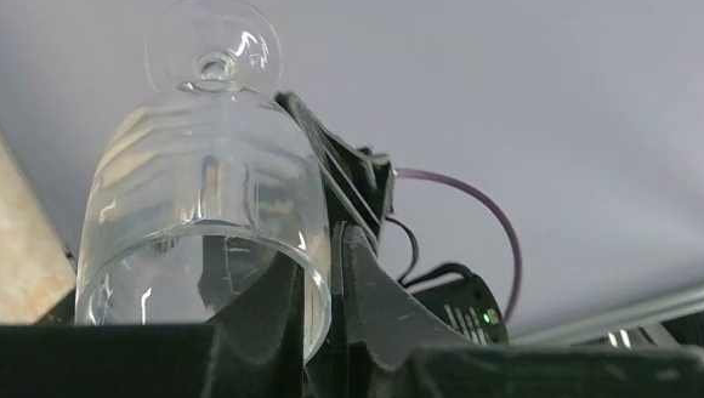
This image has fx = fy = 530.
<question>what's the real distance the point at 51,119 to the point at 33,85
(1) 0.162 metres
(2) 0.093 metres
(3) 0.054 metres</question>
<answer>(3) 0.054 metres</answer>
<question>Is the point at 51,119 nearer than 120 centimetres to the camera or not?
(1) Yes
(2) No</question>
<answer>(1) Yes</answer>
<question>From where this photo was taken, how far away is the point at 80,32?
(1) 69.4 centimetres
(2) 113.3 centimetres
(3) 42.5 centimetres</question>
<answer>(1) 69.4 centimetres</answer>
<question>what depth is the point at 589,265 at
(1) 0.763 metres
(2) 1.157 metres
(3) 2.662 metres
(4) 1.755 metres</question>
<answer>(1) 0.763 metres</answer>
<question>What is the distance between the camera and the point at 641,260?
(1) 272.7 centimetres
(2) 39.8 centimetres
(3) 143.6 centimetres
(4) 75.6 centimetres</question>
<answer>(4) 75.6 centimetres</answer>
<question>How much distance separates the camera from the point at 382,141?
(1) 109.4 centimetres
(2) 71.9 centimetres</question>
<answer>(2) 71.9 centimetres</answer>
